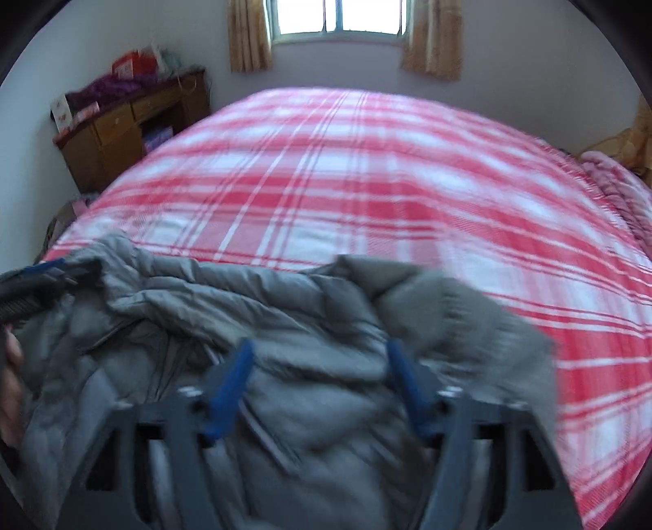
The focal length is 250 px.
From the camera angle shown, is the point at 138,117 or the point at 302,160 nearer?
the point at 302,160

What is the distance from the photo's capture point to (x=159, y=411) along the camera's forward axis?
0.060m

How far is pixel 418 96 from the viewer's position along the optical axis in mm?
1295

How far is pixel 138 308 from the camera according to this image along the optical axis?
0.150 meters

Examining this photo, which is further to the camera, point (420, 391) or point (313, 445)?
point (313, 445)

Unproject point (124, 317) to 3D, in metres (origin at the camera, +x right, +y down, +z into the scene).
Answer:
(-0.151, 0.031, 0.152)

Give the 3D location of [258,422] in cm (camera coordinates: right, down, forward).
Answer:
(-3.0, 7.4, 11.0)

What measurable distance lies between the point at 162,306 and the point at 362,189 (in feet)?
0.798

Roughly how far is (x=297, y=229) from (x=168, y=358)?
0.539 feet

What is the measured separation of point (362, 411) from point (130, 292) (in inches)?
7.72

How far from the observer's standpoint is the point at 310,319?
0.497ft

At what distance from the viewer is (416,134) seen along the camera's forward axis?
42.3 centimetres

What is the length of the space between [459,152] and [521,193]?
0.488ft

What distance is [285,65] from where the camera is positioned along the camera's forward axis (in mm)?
1313

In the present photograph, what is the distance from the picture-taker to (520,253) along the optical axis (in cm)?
21.0

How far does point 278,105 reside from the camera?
2.046ft

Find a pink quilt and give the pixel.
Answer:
[615, 191]

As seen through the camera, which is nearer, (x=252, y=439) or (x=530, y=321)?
(x=252, y=439)
